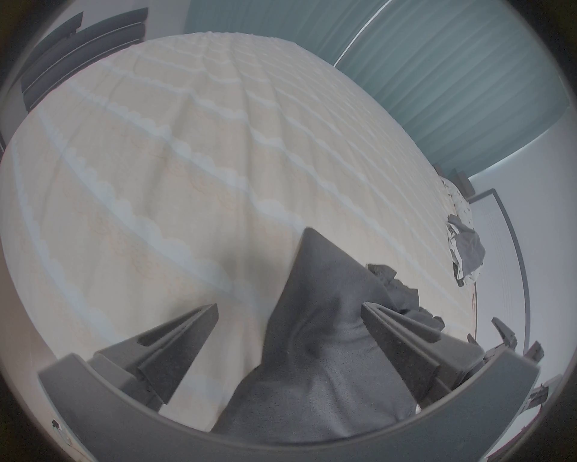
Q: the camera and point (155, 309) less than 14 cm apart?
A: Yes
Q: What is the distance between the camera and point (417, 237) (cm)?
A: 27.7
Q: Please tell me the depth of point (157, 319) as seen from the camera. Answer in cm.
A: 7.4
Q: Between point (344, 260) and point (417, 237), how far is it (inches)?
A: 10.5
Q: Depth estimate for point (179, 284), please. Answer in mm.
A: 88
